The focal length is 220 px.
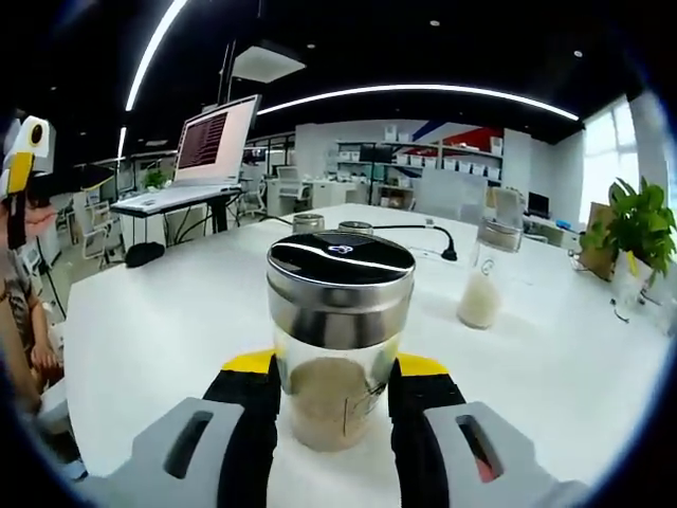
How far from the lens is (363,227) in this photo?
0.898 ft

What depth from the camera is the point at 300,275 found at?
0.06 metres

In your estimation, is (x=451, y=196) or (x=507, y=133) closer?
(x=451, y=196)

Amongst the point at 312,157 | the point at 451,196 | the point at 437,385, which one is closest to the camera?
the point at 437,385

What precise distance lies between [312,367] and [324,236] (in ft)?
0.16

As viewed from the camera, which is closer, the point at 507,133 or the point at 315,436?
the point at 315,436

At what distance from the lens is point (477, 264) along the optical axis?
0.698ft

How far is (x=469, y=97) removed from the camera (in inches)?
119.58

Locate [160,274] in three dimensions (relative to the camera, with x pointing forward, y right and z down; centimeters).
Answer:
(29.3, -30.1, 3.6)

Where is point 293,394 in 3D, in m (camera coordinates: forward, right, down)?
(0.082, -0.019, 0.061)

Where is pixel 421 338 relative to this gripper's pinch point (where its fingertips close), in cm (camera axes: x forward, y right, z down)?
(8.3, 7.8, 3.3)

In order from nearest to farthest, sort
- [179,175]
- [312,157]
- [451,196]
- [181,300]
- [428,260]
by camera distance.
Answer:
[181,300]
[428,260]
[179,175]
[451,196]
[312,157]

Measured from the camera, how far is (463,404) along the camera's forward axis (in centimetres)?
5.3

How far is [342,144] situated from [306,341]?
569.9cm

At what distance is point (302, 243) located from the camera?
80mm

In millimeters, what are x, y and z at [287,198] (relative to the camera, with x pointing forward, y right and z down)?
(3778, -862, -967)

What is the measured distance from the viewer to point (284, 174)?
11.897 ft

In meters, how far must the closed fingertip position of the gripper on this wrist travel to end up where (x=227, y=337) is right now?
0.14

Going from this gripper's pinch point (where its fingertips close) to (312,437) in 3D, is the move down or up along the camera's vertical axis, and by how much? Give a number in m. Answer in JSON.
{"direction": "down", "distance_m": 0.045}

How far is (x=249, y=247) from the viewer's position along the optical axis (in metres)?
0.45

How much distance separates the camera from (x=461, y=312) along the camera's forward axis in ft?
0.77

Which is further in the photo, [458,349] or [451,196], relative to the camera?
[451,196]

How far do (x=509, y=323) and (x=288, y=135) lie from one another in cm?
627.1

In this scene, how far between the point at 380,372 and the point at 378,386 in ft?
0.04

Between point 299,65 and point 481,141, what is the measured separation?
3.84 metres

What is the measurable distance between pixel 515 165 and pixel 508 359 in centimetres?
499.5

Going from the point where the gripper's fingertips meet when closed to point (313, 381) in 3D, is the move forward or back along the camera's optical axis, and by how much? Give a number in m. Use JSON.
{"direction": "back", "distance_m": 0.056}
